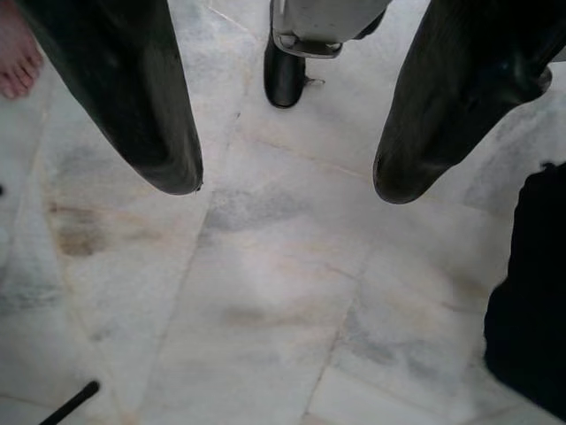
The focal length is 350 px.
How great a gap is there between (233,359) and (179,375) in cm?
11.1

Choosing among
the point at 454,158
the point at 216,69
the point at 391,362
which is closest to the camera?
the point at 454,158

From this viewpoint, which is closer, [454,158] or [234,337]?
[454,158]

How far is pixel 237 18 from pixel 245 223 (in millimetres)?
352

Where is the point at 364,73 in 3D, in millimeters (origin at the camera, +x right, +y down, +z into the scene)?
(142, -250, 618)

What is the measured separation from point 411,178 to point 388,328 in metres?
0.681

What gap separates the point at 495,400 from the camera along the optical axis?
0.754 metres

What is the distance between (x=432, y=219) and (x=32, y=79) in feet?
2.490

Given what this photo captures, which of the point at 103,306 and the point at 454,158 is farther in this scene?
the point at 103,306

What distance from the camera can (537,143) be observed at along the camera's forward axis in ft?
2.235

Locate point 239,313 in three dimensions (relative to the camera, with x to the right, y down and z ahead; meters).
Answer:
(-0.086, 0.186, 0.688)

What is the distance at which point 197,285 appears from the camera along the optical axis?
0.681 m

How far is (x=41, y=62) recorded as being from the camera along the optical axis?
596mm

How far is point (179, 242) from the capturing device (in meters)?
0.660

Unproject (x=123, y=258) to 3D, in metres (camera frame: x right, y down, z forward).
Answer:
(-0.299, 0.076, 0.662)

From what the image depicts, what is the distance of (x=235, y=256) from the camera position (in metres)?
0.668

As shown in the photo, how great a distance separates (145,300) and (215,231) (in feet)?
0.635

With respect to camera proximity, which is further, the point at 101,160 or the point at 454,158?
the point at 101,160

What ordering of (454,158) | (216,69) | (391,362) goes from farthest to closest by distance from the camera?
(391,362)
(216,69)
(454,158)

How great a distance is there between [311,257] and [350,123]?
0.256 meters

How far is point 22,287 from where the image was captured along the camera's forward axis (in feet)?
2.179

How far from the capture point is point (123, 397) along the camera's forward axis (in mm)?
707

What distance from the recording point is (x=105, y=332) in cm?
68.7
